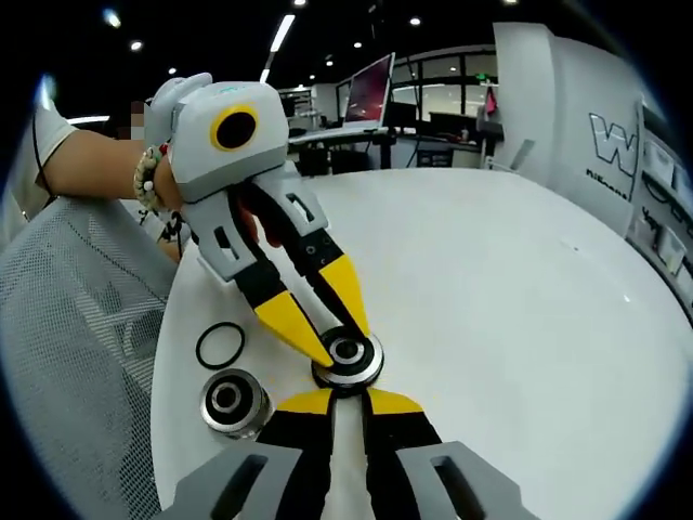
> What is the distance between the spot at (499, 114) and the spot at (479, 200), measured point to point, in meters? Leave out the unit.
2.029
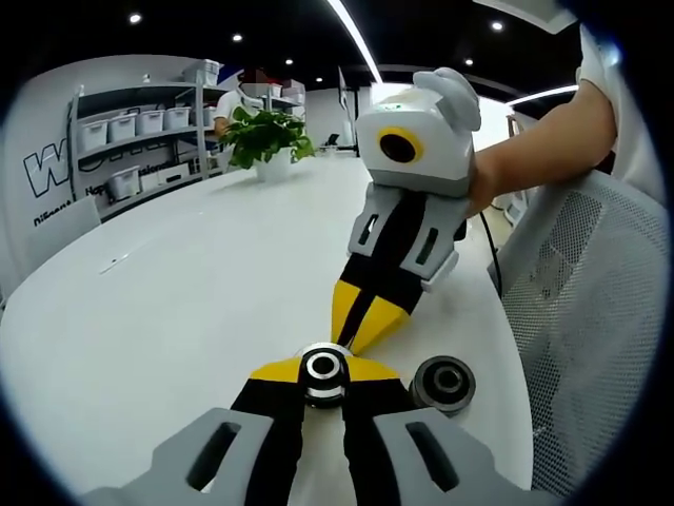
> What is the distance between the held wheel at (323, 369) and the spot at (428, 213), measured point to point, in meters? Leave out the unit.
0.121
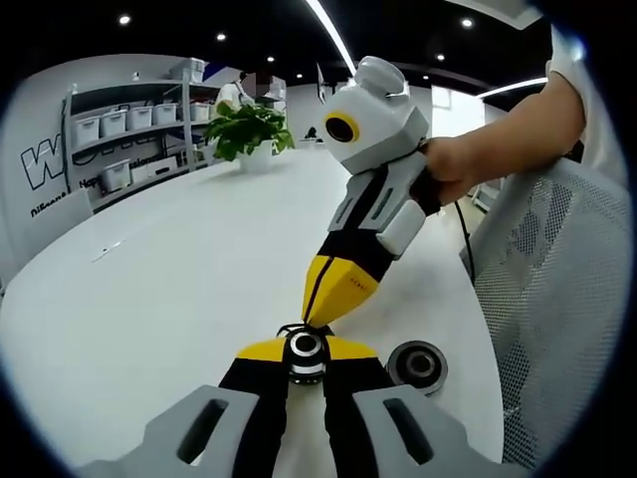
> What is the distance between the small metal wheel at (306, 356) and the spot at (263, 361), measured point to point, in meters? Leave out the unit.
0.041
